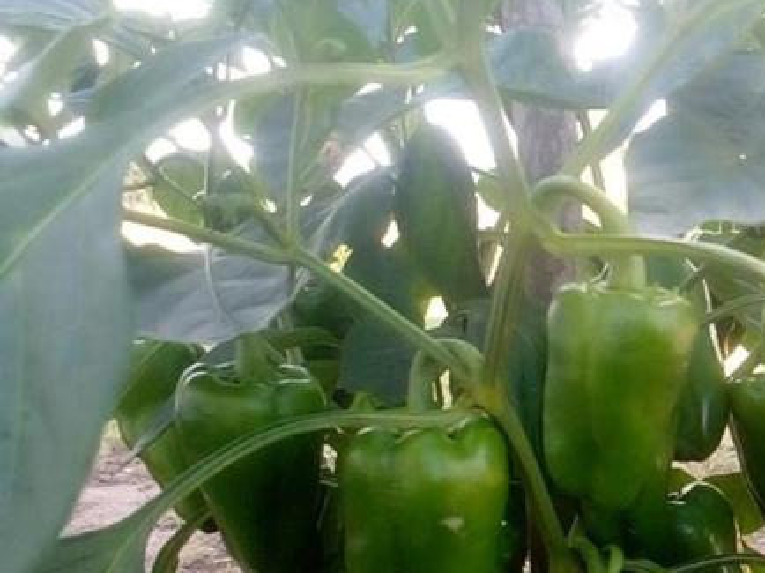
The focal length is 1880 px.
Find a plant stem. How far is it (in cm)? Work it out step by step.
Position in the image: (318, 270)
Endpoints: (127, 207), (469, 369)
Apparent size = √((469 - 127)² + (369 - 207)²) = 378 px
Real size ≈ 12.4 cm
Distance from the camera = focal length · real size / apparent size = 1880 · 12.4 / 378 = 61.7 cm
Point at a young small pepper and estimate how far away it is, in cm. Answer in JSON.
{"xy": [259, 478], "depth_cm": 70.1}
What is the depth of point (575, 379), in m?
0.627
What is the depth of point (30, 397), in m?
0.466
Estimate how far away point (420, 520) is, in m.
0.629
